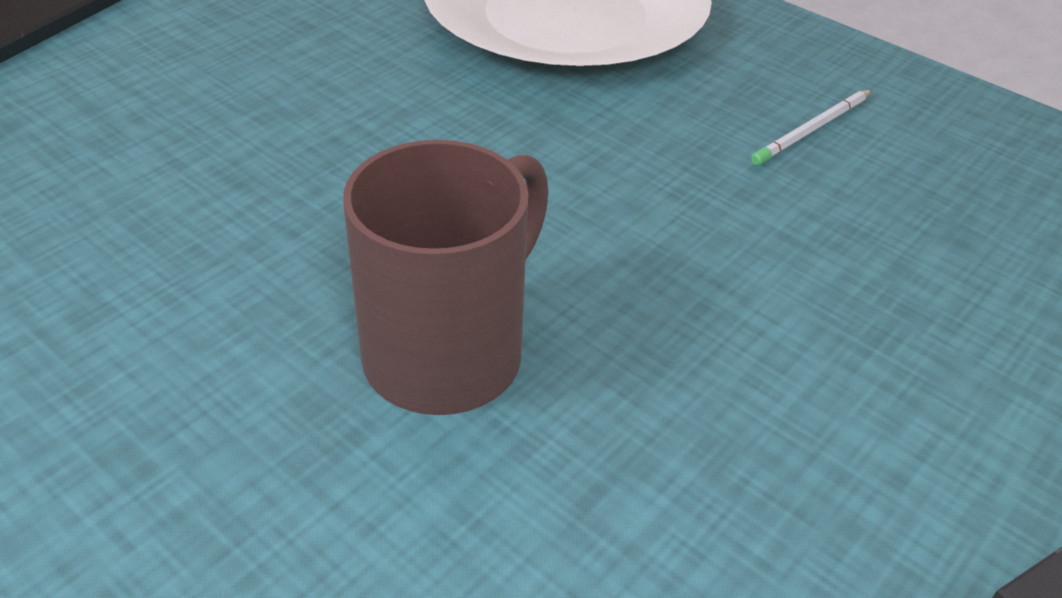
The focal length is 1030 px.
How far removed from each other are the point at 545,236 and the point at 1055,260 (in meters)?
0.27

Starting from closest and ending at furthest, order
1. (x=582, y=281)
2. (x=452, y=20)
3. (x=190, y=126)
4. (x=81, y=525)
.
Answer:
(x=81, y=525) < (x=582, y=281) < (x=190, y=126) < (x=452, y=20)

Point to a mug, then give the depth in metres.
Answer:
[441,297], 0.401 metres

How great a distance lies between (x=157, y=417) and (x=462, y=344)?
0.451 feet

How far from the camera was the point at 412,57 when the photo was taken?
66.2 cm

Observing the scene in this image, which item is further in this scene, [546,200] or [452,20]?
[452,20]

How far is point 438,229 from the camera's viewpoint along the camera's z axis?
1.535ft

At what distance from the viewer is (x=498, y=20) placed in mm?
692

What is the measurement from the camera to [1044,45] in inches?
97.35

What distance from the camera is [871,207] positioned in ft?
1.86

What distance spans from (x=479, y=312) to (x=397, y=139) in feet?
0.71

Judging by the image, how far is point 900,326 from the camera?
49.9cm

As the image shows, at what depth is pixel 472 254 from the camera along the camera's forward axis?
1.279 feet

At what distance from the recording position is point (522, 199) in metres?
0.41

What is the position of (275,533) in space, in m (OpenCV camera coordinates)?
(-0.100, 0.091, 0.403)

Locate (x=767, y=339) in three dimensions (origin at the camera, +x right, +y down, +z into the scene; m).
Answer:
(0.112, 0.019, 0.490)

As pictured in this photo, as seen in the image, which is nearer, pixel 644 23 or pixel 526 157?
pixel 526 157

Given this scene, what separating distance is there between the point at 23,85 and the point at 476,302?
37.9 centimetres
